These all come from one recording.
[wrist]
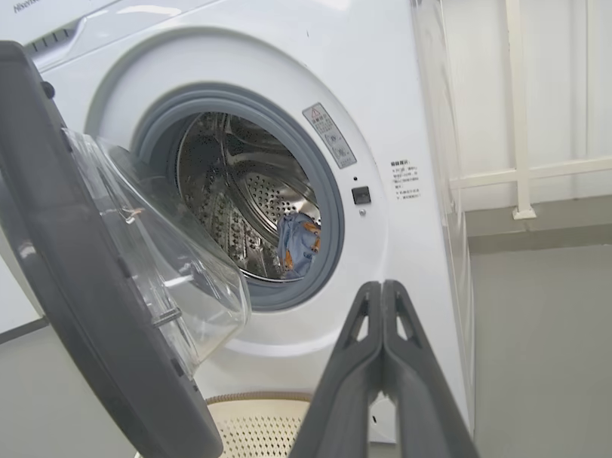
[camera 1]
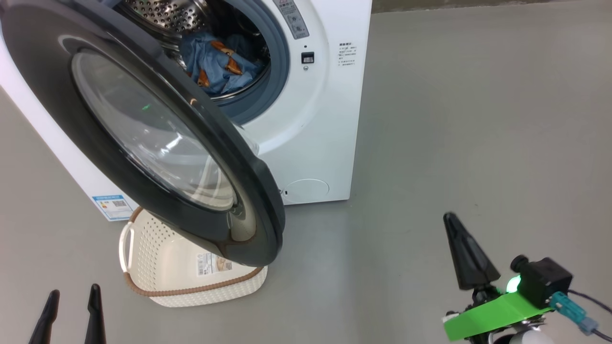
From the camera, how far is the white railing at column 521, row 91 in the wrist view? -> 96.0 centimetres
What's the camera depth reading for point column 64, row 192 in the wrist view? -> 22.6 centimetres
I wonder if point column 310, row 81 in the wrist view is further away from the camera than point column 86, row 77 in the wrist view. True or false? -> false
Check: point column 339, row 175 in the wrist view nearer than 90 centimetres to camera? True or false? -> true
